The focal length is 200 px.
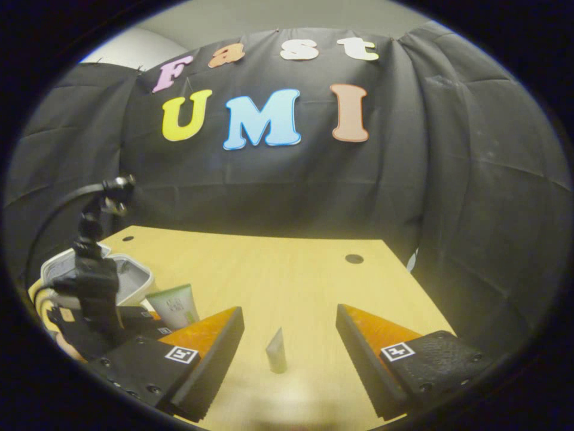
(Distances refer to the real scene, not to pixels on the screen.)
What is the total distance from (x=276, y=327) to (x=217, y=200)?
664 mm

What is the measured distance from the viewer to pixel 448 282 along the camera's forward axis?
457 millimetres

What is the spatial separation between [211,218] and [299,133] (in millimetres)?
568

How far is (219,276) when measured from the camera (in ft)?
1.456

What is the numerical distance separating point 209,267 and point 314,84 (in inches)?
35.21

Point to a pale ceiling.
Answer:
(265, 18)

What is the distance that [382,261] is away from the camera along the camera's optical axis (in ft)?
1.641

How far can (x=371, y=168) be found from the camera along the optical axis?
693mm

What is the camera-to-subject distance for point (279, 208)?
2.568 ft

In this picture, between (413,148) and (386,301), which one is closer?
(386,301)

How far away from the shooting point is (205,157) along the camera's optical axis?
77.9 cm

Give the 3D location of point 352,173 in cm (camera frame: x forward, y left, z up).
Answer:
(71.1, -25.8, 18.8)

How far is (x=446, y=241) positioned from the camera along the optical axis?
501 mm

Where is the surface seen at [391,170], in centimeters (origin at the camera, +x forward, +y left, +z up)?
(65.9, -41.4, 20.3)

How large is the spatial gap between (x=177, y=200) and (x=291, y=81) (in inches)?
32.98

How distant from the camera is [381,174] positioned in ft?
2.248

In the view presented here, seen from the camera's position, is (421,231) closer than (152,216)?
Yes

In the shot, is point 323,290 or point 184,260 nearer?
point 323,290
